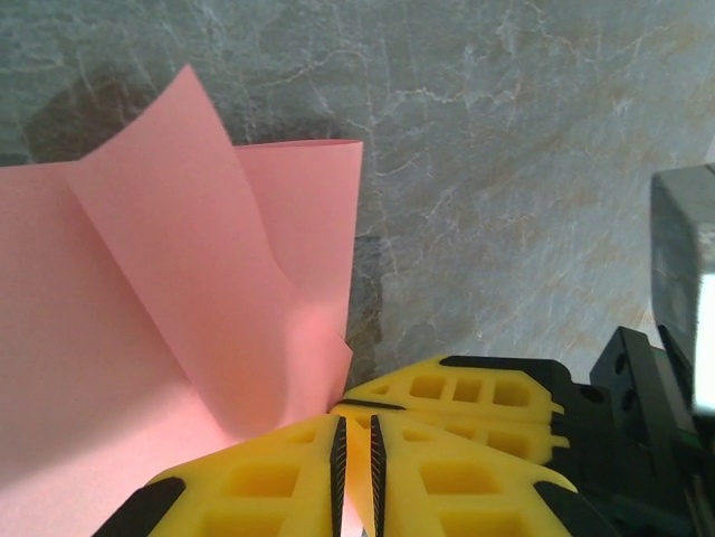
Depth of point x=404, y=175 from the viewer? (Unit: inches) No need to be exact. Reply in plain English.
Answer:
The camera sees point x=404, y=175 at a depth of 5 inches.
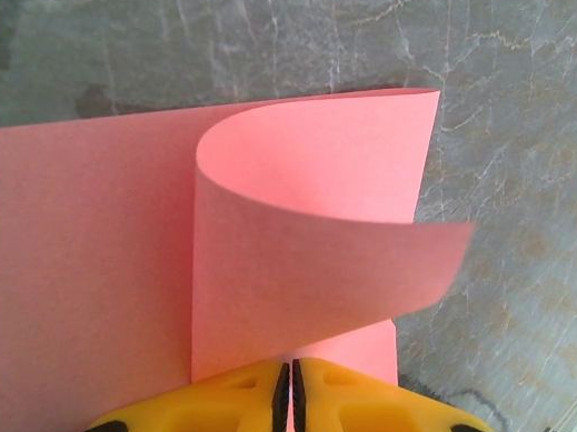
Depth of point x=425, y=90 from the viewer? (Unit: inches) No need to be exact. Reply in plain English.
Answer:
The camera sees point x=425, y=90 at a depth of 4 inches.
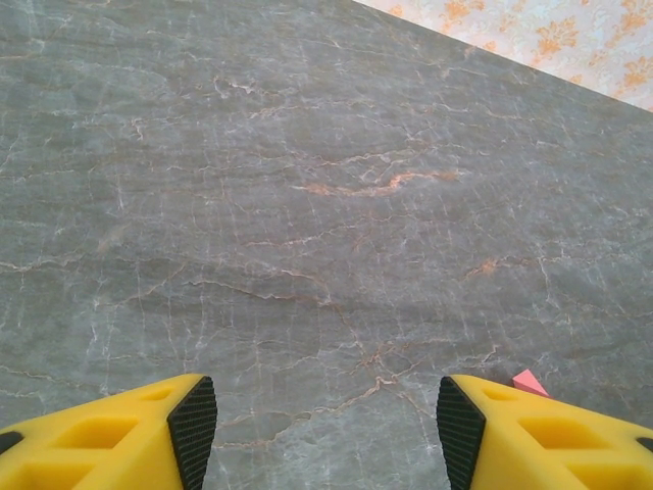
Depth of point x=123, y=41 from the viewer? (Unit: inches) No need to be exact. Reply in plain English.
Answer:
The camera sees point x=123, y=41 at a depth of 14 inches.
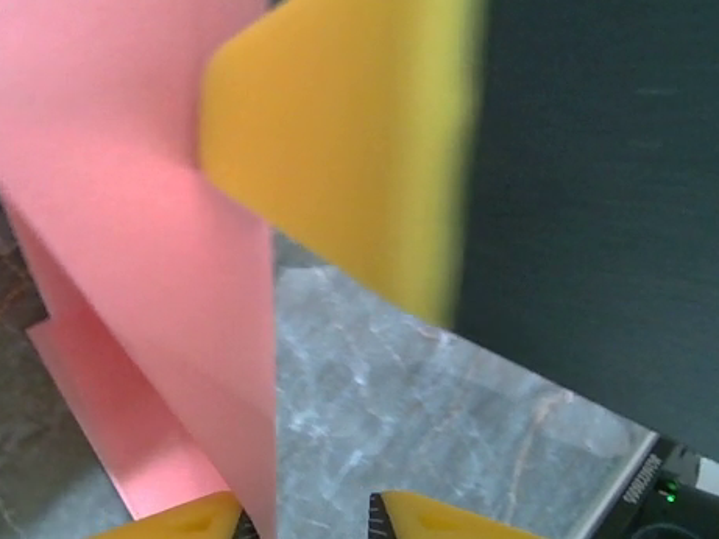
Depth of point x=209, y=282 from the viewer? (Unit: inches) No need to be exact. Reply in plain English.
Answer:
The camera sees point x=209, y=282 at a depth of 4 inches.
